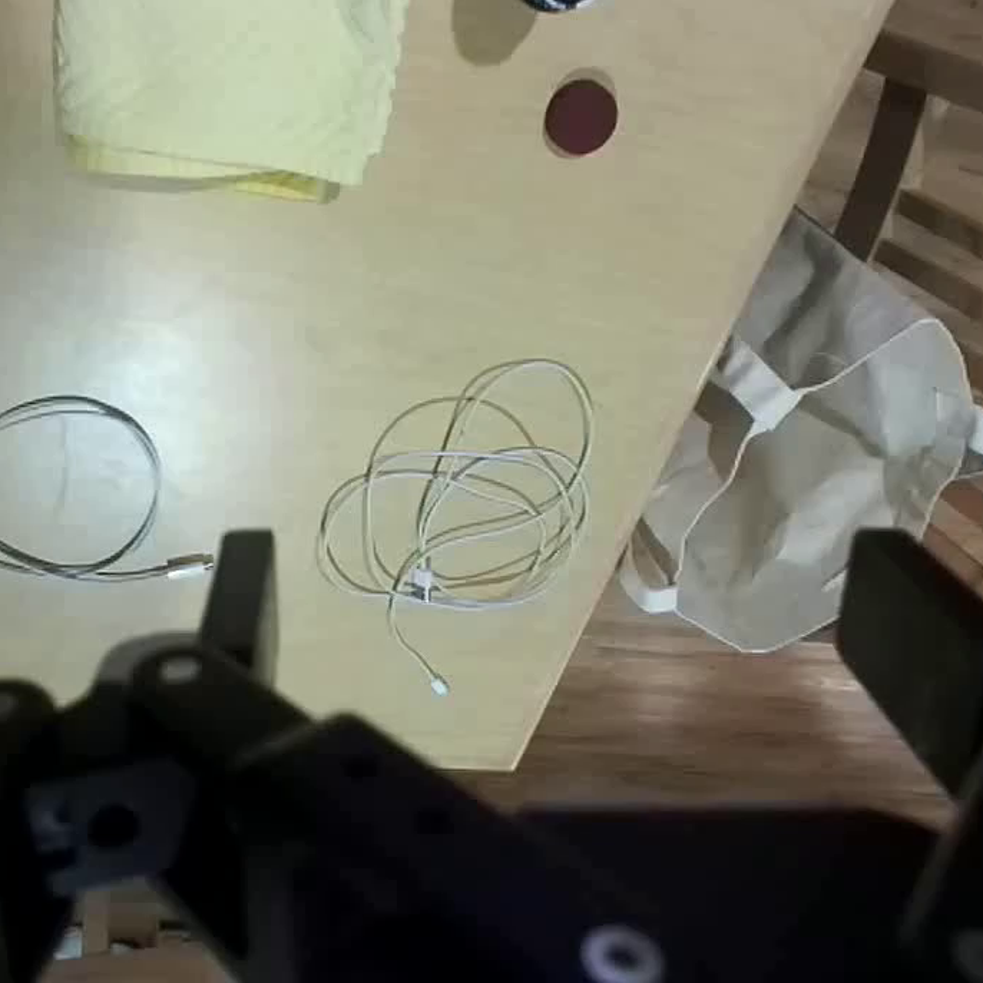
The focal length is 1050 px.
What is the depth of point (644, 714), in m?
2.208
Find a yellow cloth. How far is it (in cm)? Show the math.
Position in the image: (225, 49)
Endpoints: (56, 75), (393, 75)
Apparent size = 393 - 56 = 337 px
Actual size ≈ 17.2 cm
Depth = focal length * actual size / apparent size = 1050 * 17.2 / 337 = 53.6 cm
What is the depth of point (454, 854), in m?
0.081
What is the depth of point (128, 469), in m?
0.675
